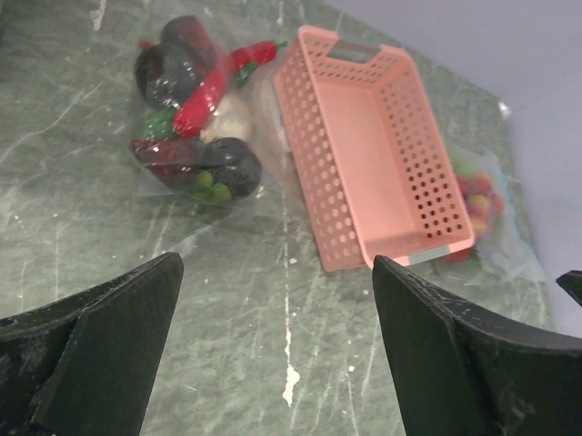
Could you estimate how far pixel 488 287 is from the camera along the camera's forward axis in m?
0.60

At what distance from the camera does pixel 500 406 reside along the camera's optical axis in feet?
0.21

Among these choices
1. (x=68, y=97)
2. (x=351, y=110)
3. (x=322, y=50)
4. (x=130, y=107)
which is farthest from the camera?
(x=351, y=110)

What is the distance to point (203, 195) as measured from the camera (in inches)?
13.16

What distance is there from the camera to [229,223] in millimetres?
384

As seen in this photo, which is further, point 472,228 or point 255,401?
point 472,228

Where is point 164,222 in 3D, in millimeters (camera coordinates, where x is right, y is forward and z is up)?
(-123, 348, -3)

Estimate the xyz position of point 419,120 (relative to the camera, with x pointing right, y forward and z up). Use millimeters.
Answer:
(188, 514, 145)

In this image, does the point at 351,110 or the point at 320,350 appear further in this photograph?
the point at 351,110

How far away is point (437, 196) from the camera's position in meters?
0.50

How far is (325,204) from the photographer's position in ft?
1.34

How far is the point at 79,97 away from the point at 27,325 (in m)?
0.34

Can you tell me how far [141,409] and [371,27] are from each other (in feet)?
2.29

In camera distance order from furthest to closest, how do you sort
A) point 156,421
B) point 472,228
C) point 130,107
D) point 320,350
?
point 472,228
point 320,350
point 130,107
point 156,421

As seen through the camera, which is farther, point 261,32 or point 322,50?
point 261,32

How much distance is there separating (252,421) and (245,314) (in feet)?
0.33

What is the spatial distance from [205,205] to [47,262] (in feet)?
0.49

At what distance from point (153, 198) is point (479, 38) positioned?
678 mm

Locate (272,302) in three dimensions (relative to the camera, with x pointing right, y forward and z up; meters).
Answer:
(-0.019, 0.384, -0.088)

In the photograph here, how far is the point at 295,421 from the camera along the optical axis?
14.10 inches

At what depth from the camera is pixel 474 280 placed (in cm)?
49.9

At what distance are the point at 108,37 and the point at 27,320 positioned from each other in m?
0.39

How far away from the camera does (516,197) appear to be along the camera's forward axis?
74.7 centimetres
